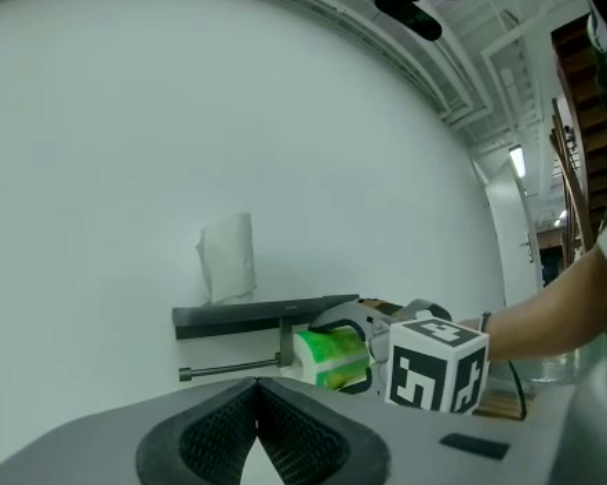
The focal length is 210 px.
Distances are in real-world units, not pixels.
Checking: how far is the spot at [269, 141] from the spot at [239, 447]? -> around 49.2 centimetres
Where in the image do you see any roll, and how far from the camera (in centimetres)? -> [331, 358], 23.9 centimetres
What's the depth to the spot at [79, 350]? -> around 15.5 centimetres
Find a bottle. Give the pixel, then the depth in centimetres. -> not found
